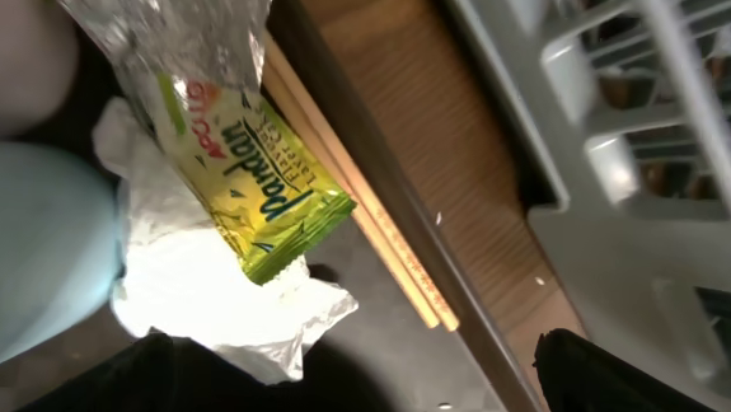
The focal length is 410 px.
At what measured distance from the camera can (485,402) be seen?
8.71 inches

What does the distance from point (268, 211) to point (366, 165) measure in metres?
0.05

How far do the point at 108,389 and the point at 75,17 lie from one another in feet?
0.40

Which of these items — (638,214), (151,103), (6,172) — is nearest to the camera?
(6,172)

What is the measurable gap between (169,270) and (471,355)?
0.506 ft

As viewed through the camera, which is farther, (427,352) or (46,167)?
(427,352)

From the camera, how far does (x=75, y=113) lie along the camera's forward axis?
158mm

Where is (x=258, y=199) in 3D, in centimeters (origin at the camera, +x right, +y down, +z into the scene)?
(-4.2, -0.3, 16.2)

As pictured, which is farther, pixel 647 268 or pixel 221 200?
pixel 647 268

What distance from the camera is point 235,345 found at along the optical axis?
0.17 meters

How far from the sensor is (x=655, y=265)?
170mm

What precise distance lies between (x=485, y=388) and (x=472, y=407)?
0.040 feet

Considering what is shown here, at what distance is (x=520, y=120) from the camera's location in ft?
0.61

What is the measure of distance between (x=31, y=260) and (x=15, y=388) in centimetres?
9.3

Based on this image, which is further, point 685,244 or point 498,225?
point 498,225

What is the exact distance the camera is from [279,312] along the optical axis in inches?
6.76

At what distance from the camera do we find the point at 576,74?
15.5 cm

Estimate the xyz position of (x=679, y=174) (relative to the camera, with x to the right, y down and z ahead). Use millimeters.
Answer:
(177, -18, 233)

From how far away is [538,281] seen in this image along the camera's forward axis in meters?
0.23

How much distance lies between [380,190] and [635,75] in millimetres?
151

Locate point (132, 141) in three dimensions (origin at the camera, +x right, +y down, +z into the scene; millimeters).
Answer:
(-84, -23, 146)

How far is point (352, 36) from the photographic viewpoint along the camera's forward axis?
0.19 meters

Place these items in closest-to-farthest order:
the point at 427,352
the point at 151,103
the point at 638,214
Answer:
the point at 151,103 → the point at 638,214 → the point at 427,352
